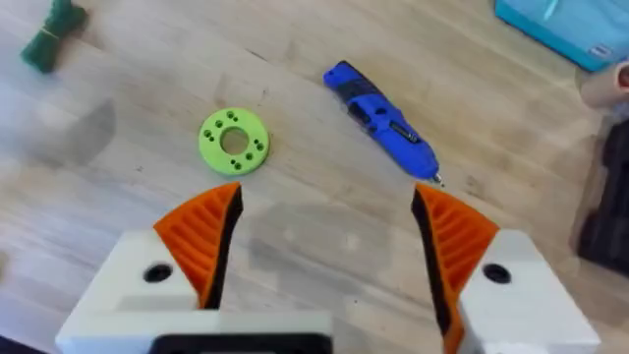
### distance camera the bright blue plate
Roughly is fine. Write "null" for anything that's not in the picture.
null

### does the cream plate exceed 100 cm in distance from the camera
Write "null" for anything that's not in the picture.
null

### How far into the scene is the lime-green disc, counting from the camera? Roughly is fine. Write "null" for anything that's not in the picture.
49 cm

